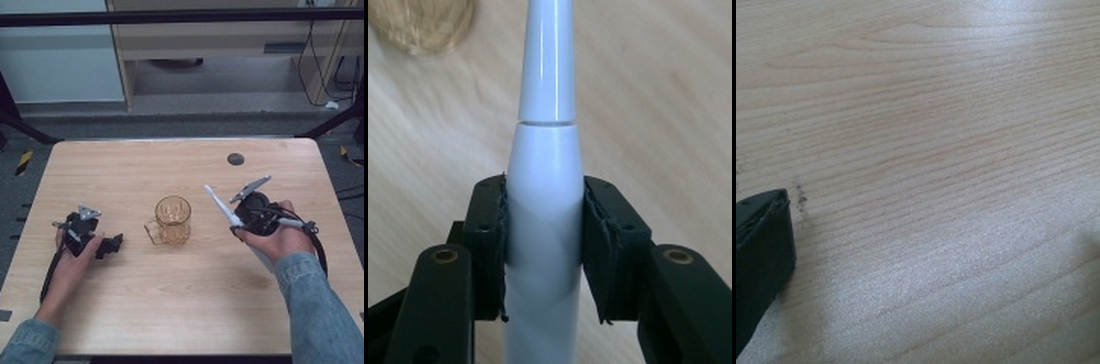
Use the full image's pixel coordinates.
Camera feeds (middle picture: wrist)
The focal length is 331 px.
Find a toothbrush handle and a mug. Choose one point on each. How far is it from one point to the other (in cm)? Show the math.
Toothbrush handle: at (543, 199), depth ~ 8.7 cm
Mug: at (423, 23), depth ~ 17.9 cm
Gap in the image plane ~ 10.7 cm
Depth gap = 17.9 - 8.7 = 9.2 cm
Straight-line distance = sqrt(gap in the image plane**2 + depth gap**2) = sqrt(10.7**2 + 9.2**2) = 14.1 cm
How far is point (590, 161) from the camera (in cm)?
20.4
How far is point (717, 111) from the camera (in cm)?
21.6
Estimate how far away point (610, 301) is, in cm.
7.6
